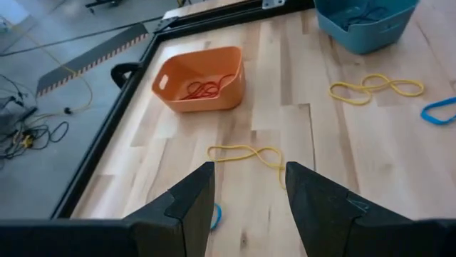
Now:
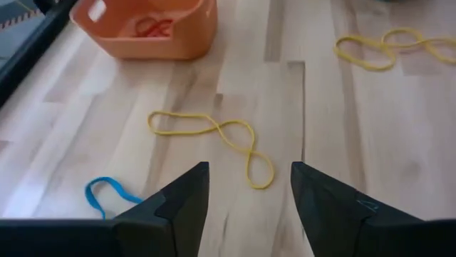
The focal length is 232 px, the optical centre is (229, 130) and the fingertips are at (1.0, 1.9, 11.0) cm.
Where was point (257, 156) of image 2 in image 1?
[285, 170]
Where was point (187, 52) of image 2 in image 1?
[228, 104]
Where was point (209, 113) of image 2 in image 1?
[248, 144]
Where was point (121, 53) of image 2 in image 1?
[182, 109]
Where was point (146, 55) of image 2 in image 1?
[199, 109]
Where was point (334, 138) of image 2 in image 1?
[334, 154]
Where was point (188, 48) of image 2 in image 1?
[229, 101]
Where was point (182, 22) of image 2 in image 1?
[226, 87]
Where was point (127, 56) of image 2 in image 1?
[186, 110]
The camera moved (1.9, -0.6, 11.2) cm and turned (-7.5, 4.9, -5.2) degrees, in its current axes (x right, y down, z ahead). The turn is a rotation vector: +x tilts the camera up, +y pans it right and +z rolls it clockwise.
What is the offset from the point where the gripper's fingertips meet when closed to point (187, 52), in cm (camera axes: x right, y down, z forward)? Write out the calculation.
In image 1: (228, 104)
Lens distortion: small
With the camera's turn undone = (228, 104) rotated by (7.5, -4.9, 5.2) degrees = (212, 72)
Shift in x = 212 - 187 = 25 px
Pixels from centre = 212 - 229 = -17 px
Depth = (focal length * move right - pixels from centre * move ahead) / shift = (232 * 1.9 - (-17) * 11.2) / 25 = (440.8 - (-190.4)) / 25 = 631.2 / 25 = 25.2 cm
Right of the camera = (x - centre x) * depth / focal length = (187 - 229) * 25.2 / 232 = -4.6 cm
Down from the camera = (y - centre y) * depth / focal length = (52 - 130) * 25.2 / 232 = -8.5 cm
From the fingertips = (right, down, depth) - fingertips = (-4.6, -8.5, 25.2) - (1.0, 1.9, 11.0) = (-5.6, -10.4, 14.2) cm
Would the fingertips close on that exact spot? no
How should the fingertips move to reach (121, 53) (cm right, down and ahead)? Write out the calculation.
In image 1: (182, 109)
Lens distortion: small
With the camera's turn undone = (182, 109) rotated by (7.5, -4.9, 5.2) degrees = (163, 72)
Shift in x = 163 - 121 = 42 px
Pixels from centre = 163 - 229 = -66 px
Depth = (focal length * move right - pixels from centre * move ahead) / shift = (232 * 1.9 - (-66) * 11.2) / 42 = (440.8 - (-739.2)) / 42 = 1180 / 42 = 28.1 cm
Right of the camera ~ -13.3 cm
Down from the camera ~ -9.5 cm
From the fingertips = (right, down, depth) - fingertips = (-13.3, -9.5, 28.1) - (1.0, 1.9, 11.0) = (-14.3, -11.4, 17.1) cm
Would the fingertips close on that exact spot? no
